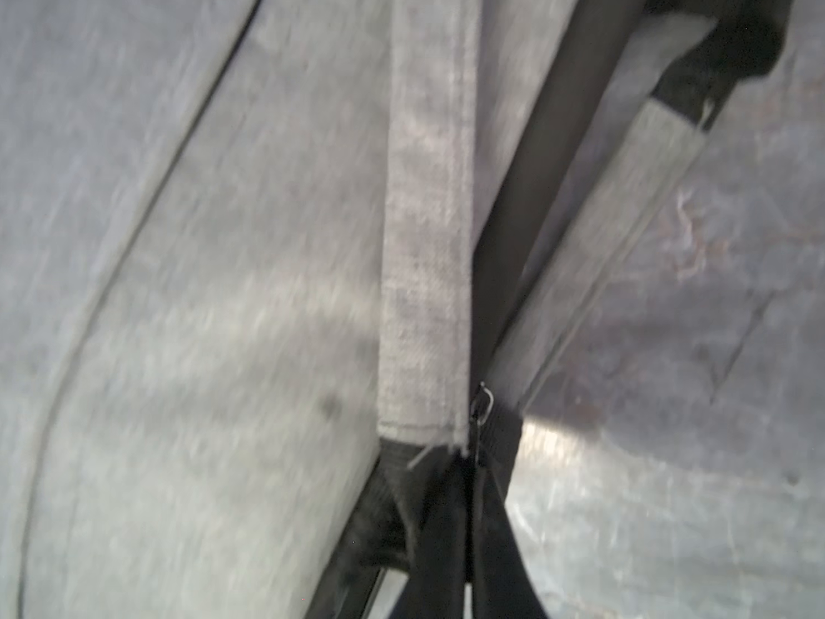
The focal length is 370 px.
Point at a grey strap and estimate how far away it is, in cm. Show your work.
Location: (425, 332)
Edges: (386, 197), (472, 199)
Span in the image = sqrt((472 - 386)**2 + (199 - 197)**2) = 86 px
Physical span ~ 1.9 cm
Distance from the camera = focal length * physical span / span in the image = 370 * 1.9 / 86 = 8.2 cm
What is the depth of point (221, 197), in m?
0.081
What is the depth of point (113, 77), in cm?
8.0
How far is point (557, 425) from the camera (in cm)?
12.5
